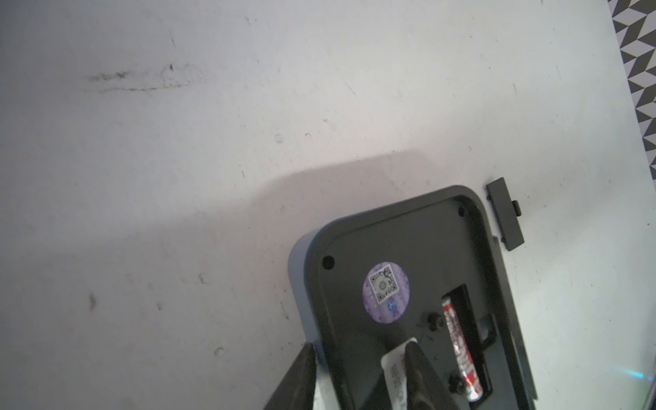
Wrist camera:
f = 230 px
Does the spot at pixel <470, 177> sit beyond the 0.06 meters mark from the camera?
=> Yes.
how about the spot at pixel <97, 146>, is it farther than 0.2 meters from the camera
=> No.
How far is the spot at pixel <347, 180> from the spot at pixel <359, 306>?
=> 0.06 meters.
